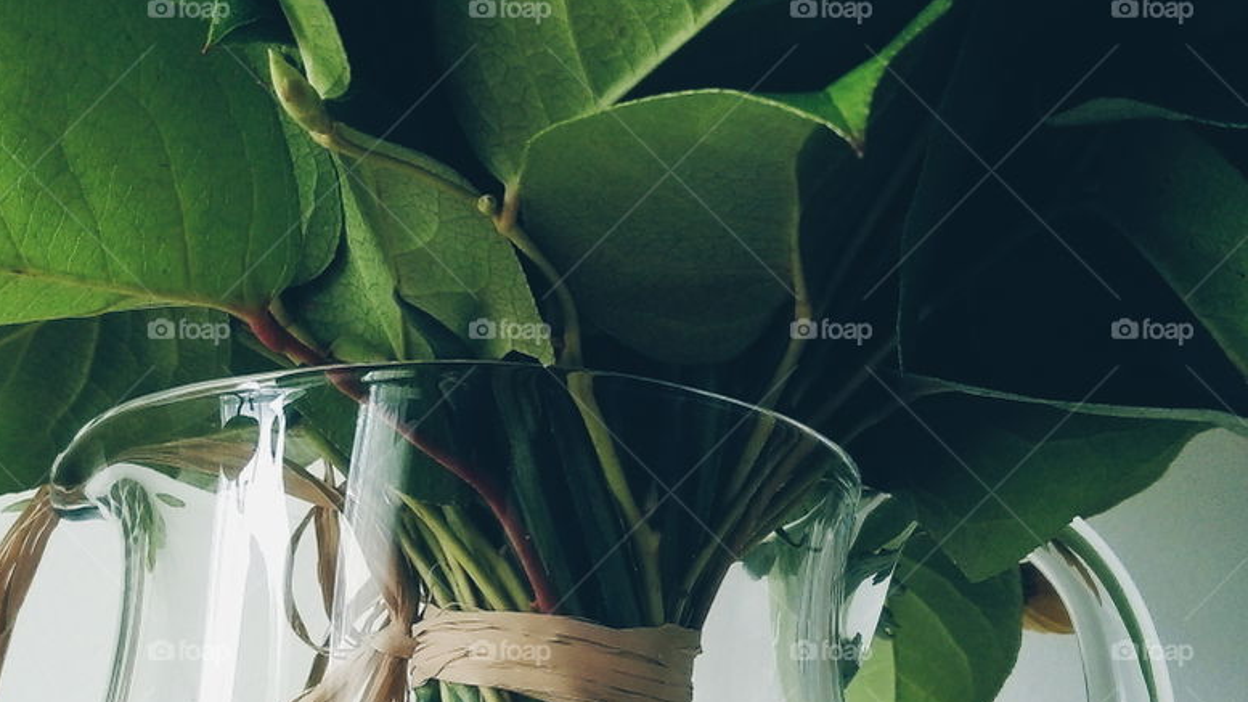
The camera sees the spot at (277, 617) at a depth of 34.4 cm.
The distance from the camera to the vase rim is 33.5 cm.
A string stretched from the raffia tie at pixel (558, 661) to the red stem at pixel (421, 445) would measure 3.5 cm.
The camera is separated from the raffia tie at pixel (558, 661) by 33.4 cm.
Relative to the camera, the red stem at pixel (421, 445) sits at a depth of 33.5 cm.
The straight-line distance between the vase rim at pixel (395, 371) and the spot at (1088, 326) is 11.0 cm.
